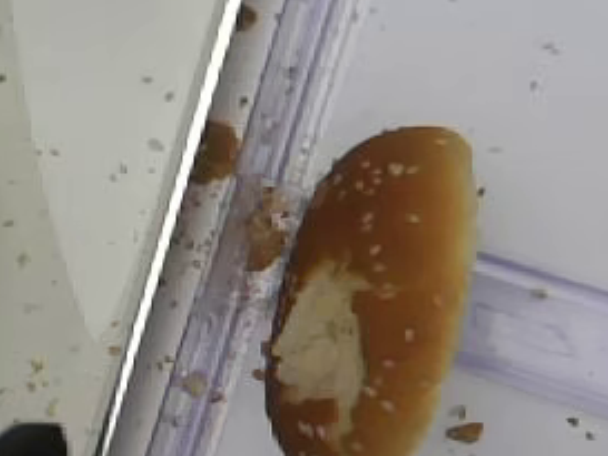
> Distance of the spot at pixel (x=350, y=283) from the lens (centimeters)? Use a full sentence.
Looking through the camera, the spot at pixel (x=350, y=283) is about 23.2 centimeters away.
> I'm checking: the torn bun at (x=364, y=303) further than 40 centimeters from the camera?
No.
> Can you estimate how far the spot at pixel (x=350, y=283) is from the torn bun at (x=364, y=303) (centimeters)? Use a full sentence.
The Euclidean distance from the torn bun at (x=364, y=303) to the spot at pixel (x=350, y=283) measures 0.6 centimeters.
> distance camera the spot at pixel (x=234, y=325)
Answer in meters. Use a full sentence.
Measured from the camera, the spot at pixel (x=234, y=325) is 0.317 meters away.
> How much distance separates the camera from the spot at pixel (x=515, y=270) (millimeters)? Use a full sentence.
The z-distance from the camera to the spot at pixel (x=515, y=270) is 306 millimeters.
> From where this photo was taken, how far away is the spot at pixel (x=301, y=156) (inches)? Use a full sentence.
The z-distance from the camera to the spot at pixel (x=301, y=156) is 12.2 inches.
